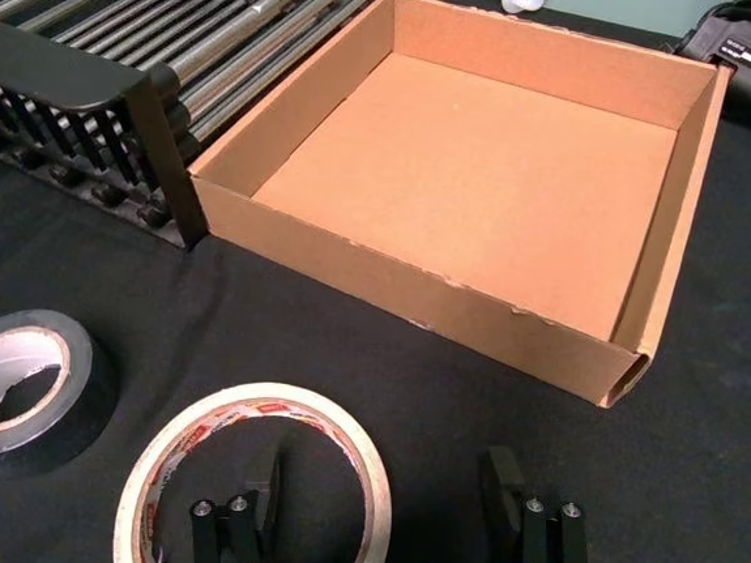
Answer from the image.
**Question:** Is the brown box at (414,299)'s width bigger than 10 centimeters?
**Answer:** Yes.

**Question:** How far does the silver tape at (81,374) sit from the brown box at (414,299)?
**Answer:** Looks like 12.8 centimeters.

**Question:** camera to the silver tape distance pls
**Answer:** About 18.5 centimeters from the camera.

